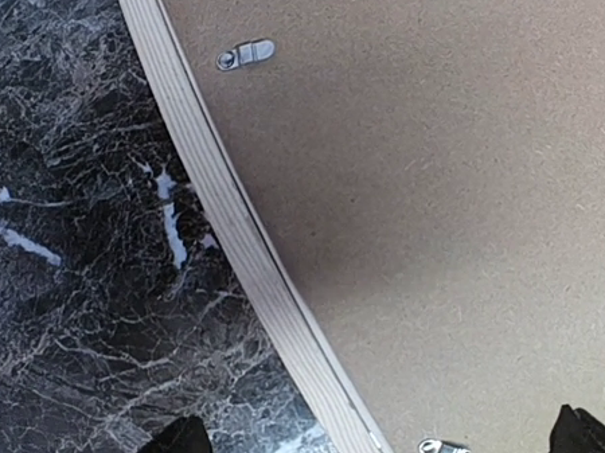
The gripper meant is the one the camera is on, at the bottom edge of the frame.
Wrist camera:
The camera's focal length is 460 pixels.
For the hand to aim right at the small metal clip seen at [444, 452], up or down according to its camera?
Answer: down
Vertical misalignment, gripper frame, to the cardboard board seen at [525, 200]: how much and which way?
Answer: up: 0.008 metres
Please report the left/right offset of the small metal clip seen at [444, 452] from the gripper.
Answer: right: 0.029 metres
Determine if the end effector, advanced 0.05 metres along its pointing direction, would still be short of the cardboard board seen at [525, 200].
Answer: yes
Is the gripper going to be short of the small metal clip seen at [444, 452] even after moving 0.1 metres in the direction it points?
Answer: no
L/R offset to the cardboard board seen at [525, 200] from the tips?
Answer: right: 0.064 metres
